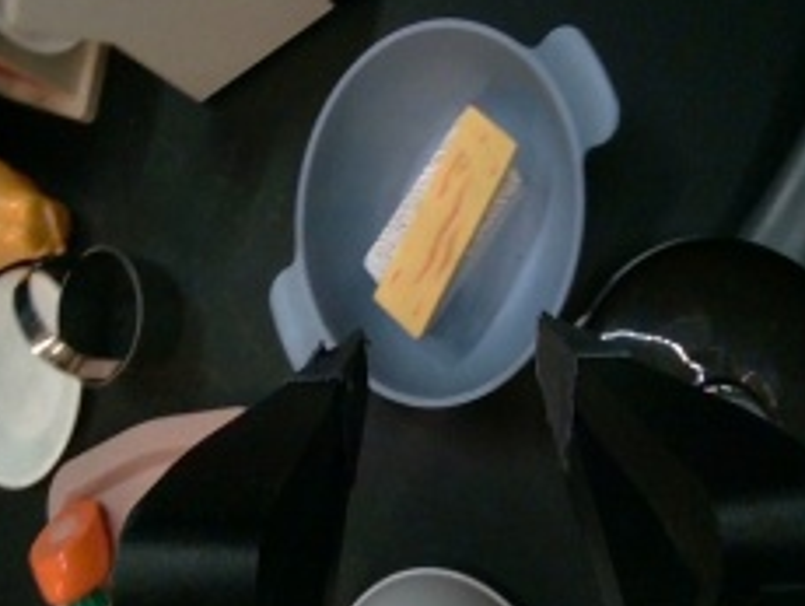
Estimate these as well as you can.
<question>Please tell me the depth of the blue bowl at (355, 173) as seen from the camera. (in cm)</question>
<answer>Looks like 26 cm.</answer>
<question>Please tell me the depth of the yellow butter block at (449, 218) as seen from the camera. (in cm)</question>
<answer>Looks like 24 cm.</answer>
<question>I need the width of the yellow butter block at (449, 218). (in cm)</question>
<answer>About 3 cm across.</answer>
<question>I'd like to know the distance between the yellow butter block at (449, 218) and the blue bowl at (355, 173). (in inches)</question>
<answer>approx 2 in</answer>
